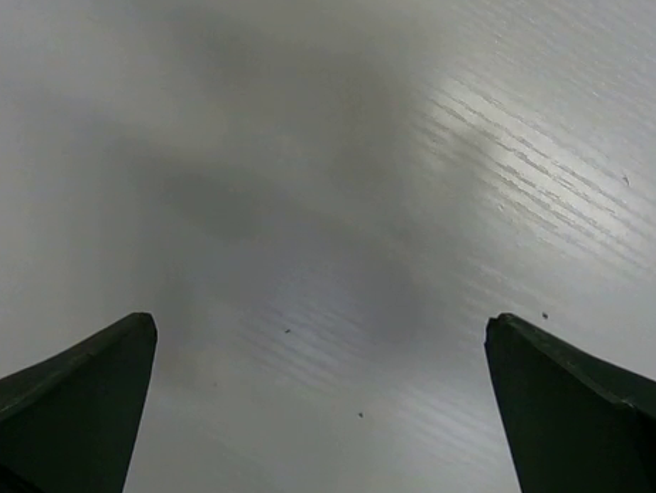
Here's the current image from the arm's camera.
3D distance between the point at (484, 445) and the point at (77, 354) - 16.2 centimetres
estimated depth of the point at (102, 210) - 20.7 centimetres
the point at (77, 354) camera distance - 11.1 centimetres
the point at (144, 199) to the point at (562, 419) depth separation - 10.1 centimetres
the point at (367, 259) depth from viewpoint - 20.2 centimetres
